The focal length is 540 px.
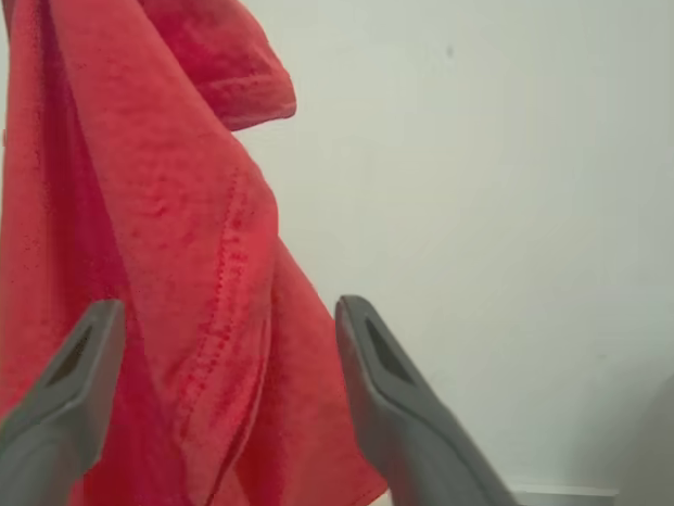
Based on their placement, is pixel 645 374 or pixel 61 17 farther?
pixel 645 374

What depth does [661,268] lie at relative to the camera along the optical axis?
559mm

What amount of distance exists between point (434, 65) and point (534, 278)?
232 mm

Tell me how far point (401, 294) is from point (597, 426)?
10.23 inches

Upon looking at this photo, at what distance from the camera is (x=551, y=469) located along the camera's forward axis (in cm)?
64.1

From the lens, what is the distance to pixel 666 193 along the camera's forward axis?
1.764 ft

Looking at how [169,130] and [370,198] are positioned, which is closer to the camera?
[169,130]

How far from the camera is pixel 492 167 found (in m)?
0.550

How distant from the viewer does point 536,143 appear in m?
0.540

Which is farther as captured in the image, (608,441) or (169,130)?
(608,441)

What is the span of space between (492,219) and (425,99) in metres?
0.135

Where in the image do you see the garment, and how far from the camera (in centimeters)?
(128, 195), 12.8 centimeters

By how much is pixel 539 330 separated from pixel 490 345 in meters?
0.051

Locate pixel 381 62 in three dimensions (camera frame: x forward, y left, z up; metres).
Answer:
(0.535, -0.040, 0.179)

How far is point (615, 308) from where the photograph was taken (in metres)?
0.576

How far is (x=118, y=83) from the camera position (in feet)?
0.417

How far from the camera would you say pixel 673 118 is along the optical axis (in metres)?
0.519

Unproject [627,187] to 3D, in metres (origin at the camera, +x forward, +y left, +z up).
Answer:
(0.540, -0.263, 0.058)
